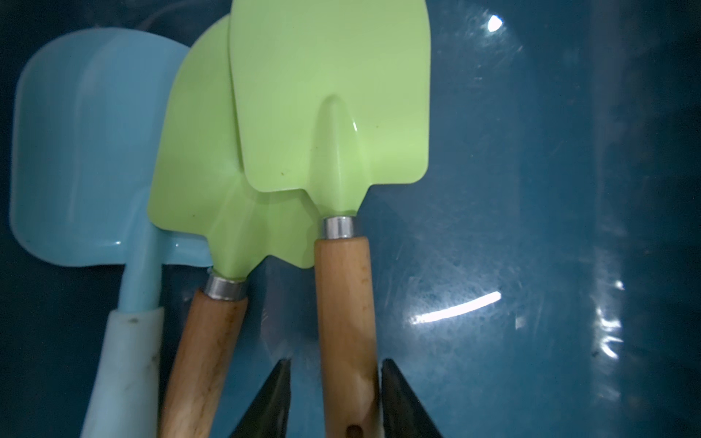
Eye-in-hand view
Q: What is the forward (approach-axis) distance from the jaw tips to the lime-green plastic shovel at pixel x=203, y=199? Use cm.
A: 2.5 cm
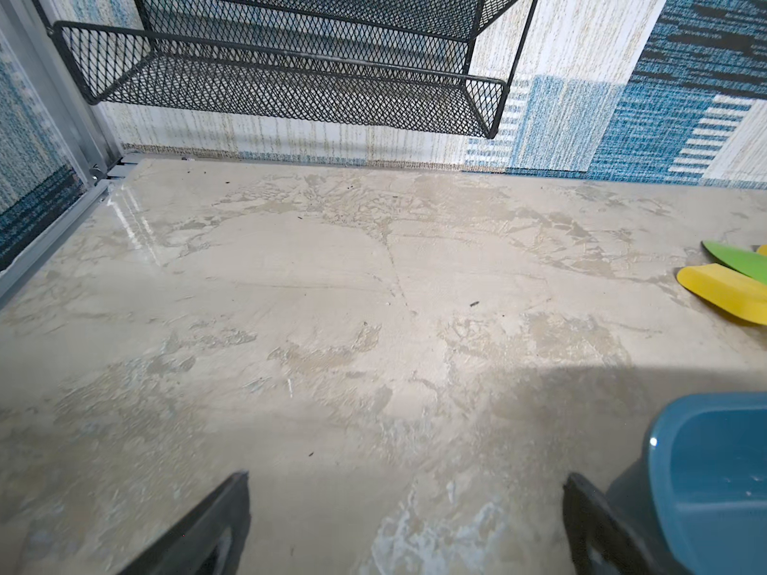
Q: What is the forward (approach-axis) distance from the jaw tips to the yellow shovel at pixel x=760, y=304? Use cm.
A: 15.9 cm
